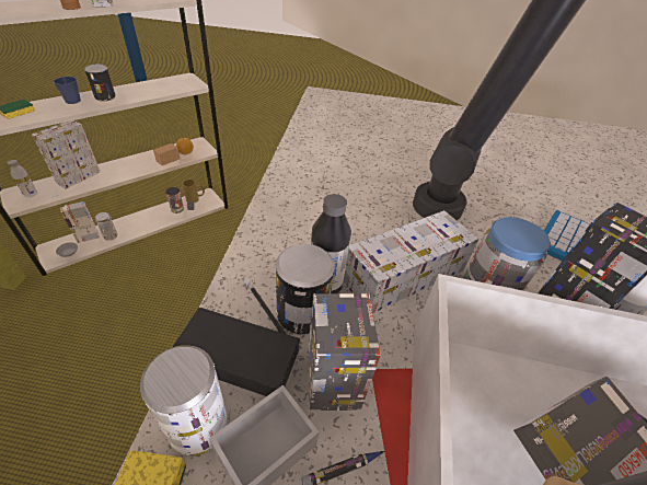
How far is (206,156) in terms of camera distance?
1.745m

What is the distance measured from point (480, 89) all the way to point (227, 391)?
559 millimetres

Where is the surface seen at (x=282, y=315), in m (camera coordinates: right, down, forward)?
(-0.055, 0.099, 0.504)

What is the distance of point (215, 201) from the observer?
78.49 inches

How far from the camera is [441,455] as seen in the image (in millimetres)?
311

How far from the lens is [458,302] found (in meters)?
0.473

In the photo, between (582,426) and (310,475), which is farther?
(310,475)

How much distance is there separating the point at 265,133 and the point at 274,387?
93.95 inches

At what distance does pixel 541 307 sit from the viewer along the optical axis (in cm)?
44.8

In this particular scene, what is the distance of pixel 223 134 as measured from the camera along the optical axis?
100.50 inches

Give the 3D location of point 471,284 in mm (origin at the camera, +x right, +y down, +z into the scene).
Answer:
(175, 49, 451)

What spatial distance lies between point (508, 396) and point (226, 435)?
0.345 m

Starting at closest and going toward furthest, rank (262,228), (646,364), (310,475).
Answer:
(310,475) → (646,364) → (262,228)

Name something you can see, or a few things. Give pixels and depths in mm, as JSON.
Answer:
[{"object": "tray", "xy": [264, 443], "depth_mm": 413}, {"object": "box", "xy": [608, 258], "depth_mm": 426}, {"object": "bottle", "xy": [334, 235], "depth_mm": 490}]

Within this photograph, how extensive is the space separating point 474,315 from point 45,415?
4.489ft

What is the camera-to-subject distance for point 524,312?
0.460 m

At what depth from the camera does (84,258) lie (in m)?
1.656
